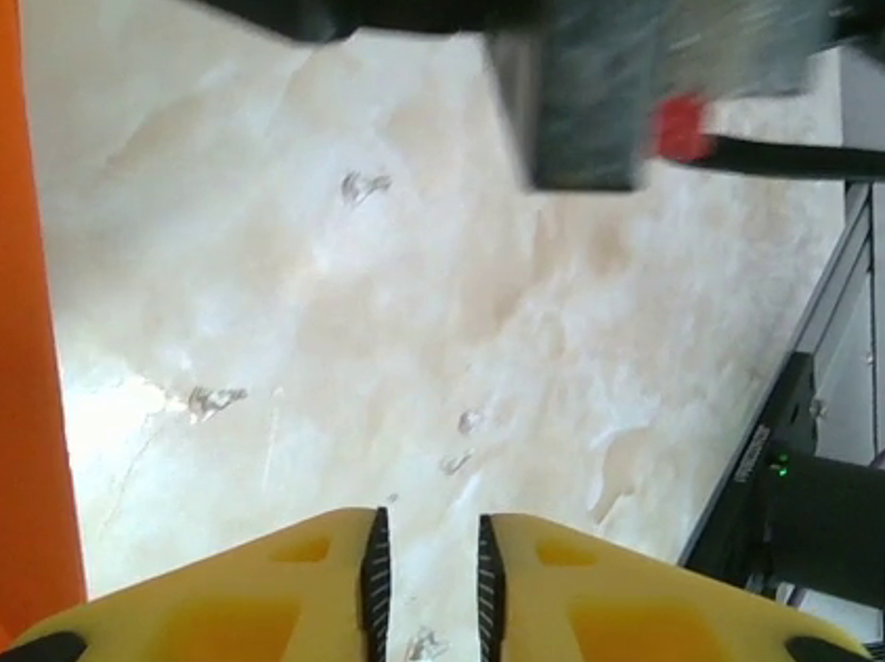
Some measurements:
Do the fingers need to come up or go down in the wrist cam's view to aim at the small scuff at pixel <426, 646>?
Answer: down
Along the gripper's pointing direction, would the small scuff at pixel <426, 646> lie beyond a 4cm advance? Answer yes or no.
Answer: yes
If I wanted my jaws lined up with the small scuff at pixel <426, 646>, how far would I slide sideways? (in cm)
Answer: left 0.2cm
